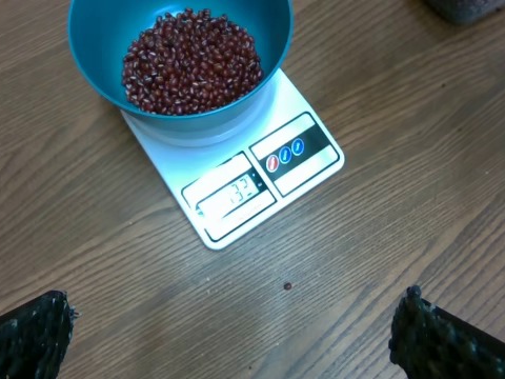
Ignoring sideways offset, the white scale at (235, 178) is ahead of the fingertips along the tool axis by 0.210 m.
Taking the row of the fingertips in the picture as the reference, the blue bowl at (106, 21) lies above it.
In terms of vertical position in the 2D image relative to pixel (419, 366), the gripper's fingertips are further up.
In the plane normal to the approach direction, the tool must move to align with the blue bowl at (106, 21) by 0.109 m to the left and 0.074 m up.
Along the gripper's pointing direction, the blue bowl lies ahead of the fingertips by 0.245 m.
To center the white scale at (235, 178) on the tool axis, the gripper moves 0.002 m to the left and 0.053 m down.
